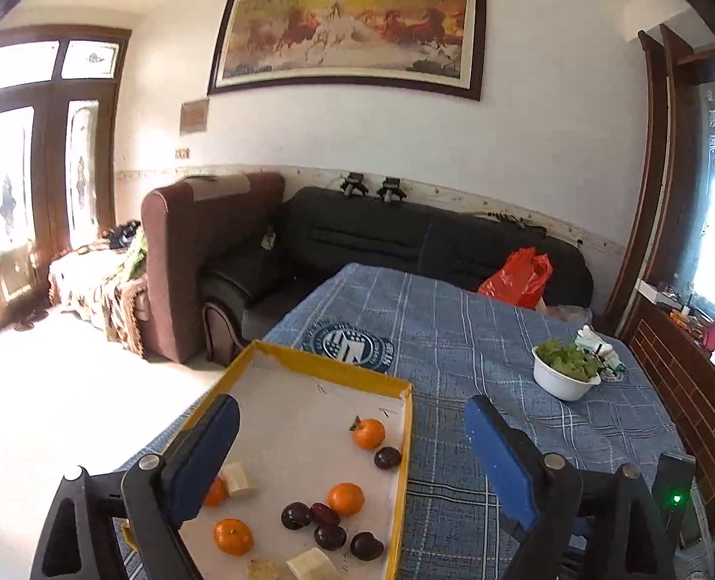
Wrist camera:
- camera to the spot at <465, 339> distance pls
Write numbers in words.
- Five hundred ninety-six millimetres.
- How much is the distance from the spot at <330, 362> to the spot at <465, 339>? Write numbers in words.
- Three hundred twenty millimetres.
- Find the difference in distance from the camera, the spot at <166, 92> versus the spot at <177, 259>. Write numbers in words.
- Six hundred sixty-two millimetres.
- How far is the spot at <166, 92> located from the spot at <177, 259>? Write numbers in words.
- One thousand nine hundred forty-six millimetres.
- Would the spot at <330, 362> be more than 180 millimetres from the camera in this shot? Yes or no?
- Yes.
